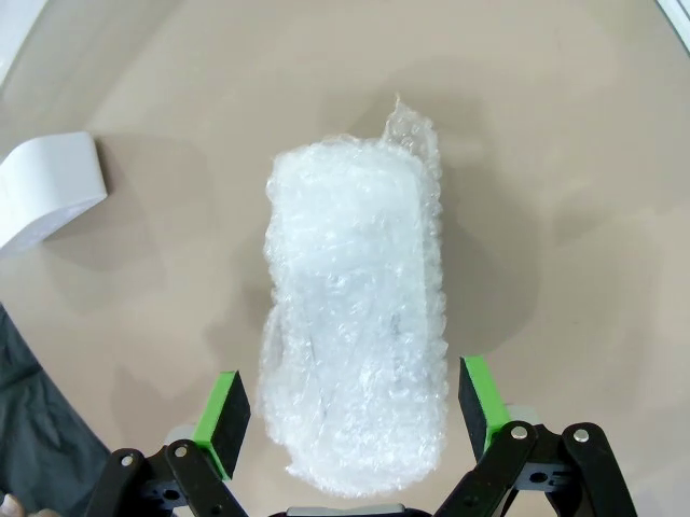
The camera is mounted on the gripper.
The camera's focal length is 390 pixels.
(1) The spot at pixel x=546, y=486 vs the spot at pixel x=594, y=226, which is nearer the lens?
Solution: spot at pixel x=546, y=486
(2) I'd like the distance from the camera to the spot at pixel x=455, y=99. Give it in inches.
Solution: 7
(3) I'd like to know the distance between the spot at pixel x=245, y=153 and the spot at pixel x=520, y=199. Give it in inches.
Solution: 6
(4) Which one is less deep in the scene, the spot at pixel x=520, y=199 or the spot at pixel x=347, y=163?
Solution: spot at pixel x=347, y=163
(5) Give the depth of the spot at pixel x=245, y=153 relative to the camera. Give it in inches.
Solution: 8
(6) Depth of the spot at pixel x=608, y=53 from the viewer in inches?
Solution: 6
